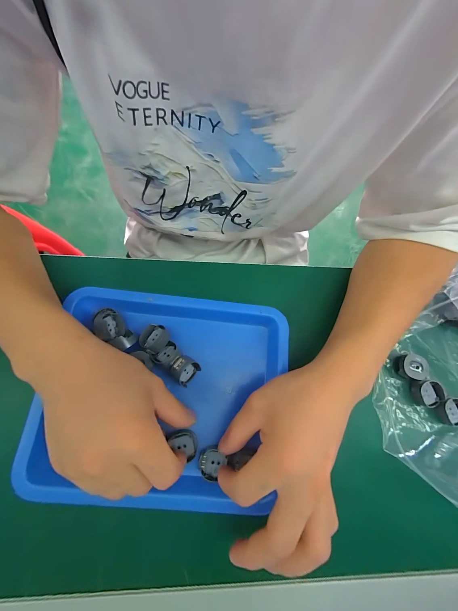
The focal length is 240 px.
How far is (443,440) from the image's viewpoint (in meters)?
0.24

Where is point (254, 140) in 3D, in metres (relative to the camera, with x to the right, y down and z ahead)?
(0.022, -0.145, 0.208)

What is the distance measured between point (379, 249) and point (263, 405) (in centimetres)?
20.7

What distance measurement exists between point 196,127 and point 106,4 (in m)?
0.08

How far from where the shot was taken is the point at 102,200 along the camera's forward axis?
42.27 inches

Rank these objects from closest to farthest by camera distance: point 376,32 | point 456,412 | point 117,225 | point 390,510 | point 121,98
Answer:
point 376,32 → point 121,98 → point 456,412 → point 390,510 → point 117,225

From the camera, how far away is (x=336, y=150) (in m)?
0.20

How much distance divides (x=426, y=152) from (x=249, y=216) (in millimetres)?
158

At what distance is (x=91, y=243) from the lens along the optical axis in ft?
3.39

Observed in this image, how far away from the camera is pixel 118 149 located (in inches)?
8.49

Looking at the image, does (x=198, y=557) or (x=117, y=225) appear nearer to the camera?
(x=198, y=557)

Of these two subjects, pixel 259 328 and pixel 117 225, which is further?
pixel 117 225

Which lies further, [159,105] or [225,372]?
[225,372]

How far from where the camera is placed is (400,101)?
0.524 feet

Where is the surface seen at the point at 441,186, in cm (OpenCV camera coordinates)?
(18.0, -10.1, 20.1)

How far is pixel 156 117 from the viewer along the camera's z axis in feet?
0.63

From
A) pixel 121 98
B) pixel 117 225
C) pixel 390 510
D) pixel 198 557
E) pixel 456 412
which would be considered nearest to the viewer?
pixel 121 98

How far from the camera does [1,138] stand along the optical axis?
19.6 cm

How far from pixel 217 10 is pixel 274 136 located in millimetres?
84

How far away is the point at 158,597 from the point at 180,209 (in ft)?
1.18

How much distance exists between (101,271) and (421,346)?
0.36 meters

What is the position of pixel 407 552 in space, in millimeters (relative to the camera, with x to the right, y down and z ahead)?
(180, 249, 239)

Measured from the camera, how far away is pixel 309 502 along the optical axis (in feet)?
0.52
